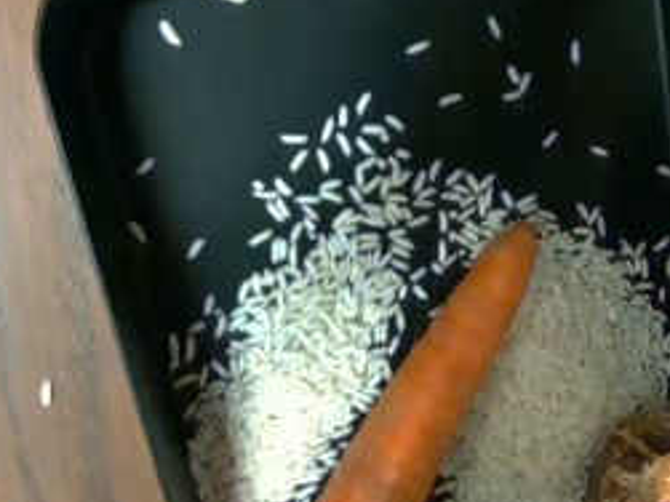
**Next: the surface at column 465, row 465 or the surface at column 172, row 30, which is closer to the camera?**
Should be the surface at column 172, row 30.

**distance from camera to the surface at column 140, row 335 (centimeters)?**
Estimated at 22.8cm.

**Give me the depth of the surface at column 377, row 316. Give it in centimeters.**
That's 24.7cm.

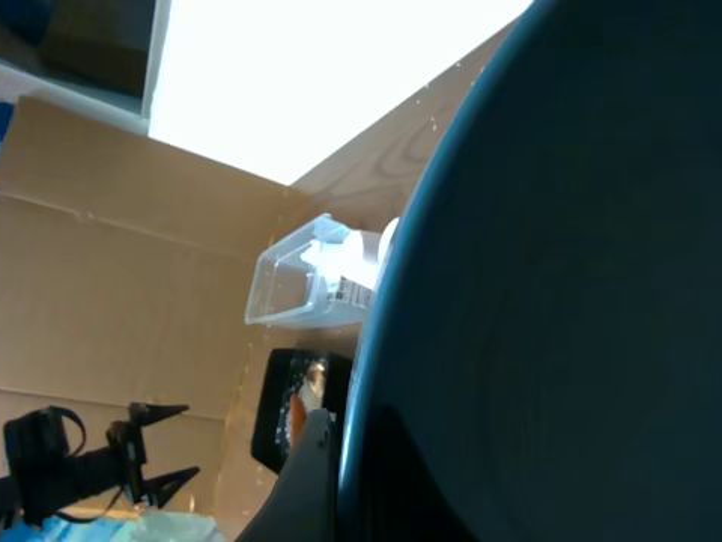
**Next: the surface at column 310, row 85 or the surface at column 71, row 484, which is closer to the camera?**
Should be the surface at column 71, row 484.

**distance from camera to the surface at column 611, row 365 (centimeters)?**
Estimated at 12.5cm.

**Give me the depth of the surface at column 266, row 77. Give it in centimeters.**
That's 78.6cm.

